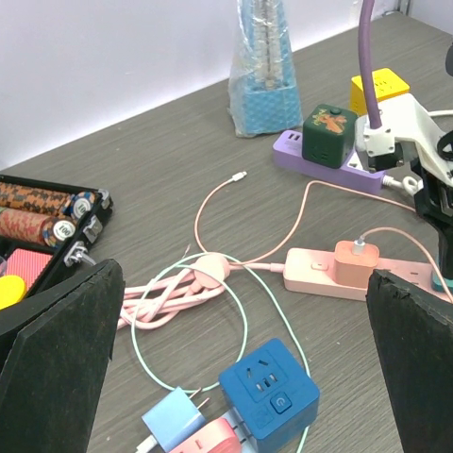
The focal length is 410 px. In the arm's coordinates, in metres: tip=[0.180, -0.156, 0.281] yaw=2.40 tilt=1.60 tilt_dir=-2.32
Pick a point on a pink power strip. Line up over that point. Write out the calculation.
Pink power strip: at (308, 263)
Going straight down, the gripper lands at: (274, 428)
Error right in the image ≈ 0.042 m
Error up in the image ≈ 0.185 m
Image right, in the arm's axes = (cos(yaw), sin(yaw)) = (cos(2.40), sin(2.40)) = (-0.737, 0.675)
Image up, in the arm's axes = (-sin(yaw), cos(yaw)) = (-0.675, -0.737)
Move = error right · image right + error up · image up = 0.042 · (-0.737, 0.675) + 0.185 · (-0.675, -0.737) = (-0.156, -0.108) m
Target = tip + move = (0.180, -0.156) + (-0.156, -0.108) = (0.024, -0.264) m
Length of the move = √((-0.156)² + (-0.108)²) = 0.190 m
Lined up to begin with (within 0.02 m)? 0.190 ≥ 0.02, so no
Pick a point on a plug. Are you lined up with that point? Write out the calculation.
Plug: at (272, 394)
Going straight down, the gripper lands at: (274, 428)
Error right in the image ≈ 0.000 m
Error up in the image ≈ 0.025 m
Image right, in the arm's axes = (cos(yaw), sin(yaw)) = (cos(2.40), sin(2.40)) = (-0.737, 0.675)
Image up, in the arm's axes = (-sin(yaw), cos(yaw)) = (-0.675, -0.737)
Move = error right · image right + error up · image up = 0.000 · (-0.737, 0.675) + 0.025 · (-0.675, -0.737) = (-0.017, -0.018) m
Target = tip + move = (0.180, -0.156) + (-0.017, -0.018) = (0.163, -0.174) m
Length of the move = √((-0.017)² + (-0.018)²) = 0.025 m
Lined up (within 0.02 m)? 0.025 ≥ 0.02, so no
